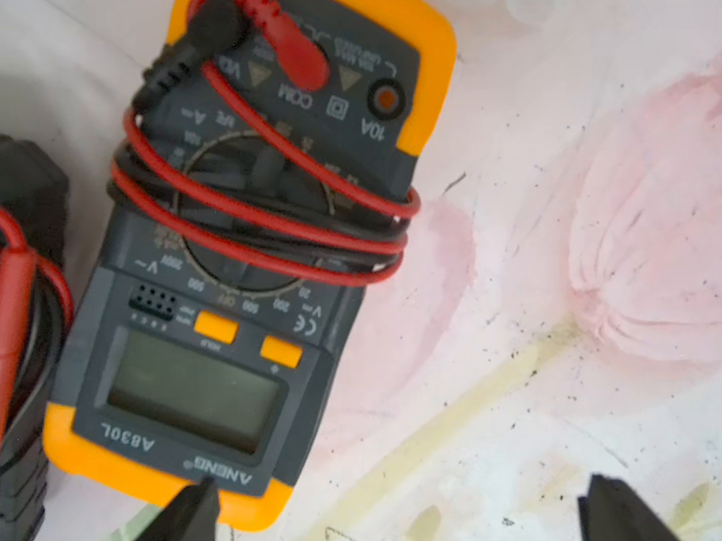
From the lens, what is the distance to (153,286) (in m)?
0.137

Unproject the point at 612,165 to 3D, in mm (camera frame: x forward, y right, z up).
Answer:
(176, 88, 35)

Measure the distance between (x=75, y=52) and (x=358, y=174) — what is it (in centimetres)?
9.0

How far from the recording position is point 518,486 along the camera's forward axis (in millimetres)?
212

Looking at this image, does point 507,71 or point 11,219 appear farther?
point 507,71

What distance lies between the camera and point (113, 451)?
152 millimetres

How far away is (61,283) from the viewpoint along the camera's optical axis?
0.141 metres

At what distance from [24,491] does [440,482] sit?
13.2 cm

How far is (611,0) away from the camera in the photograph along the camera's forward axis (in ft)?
0.522

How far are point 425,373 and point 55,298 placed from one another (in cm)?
11.5

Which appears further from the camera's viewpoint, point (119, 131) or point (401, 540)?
point (401, 540)

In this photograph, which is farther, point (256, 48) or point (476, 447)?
point (476, 447)

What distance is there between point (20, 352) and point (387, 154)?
3.93 inches

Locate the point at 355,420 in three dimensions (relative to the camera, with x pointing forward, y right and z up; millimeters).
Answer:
(195, -1, -48)

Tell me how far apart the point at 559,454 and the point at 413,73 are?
0.518 feet

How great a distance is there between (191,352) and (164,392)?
0.014 m

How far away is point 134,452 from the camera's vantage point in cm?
15.2

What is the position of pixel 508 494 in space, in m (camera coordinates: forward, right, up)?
(0.212, 0.058, -0.080)

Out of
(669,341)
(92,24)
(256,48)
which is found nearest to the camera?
(256,48)

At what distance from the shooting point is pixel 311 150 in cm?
12.2

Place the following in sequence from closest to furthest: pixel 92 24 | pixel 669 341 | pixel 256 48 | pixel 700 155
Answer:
1. pixel 256 48
2. pixel 92 24
3. pixel 700 155
4. pixel 669 341

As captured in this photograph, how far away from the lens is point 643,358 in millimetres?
201

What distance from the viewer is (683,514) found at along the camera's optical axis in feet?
0.742
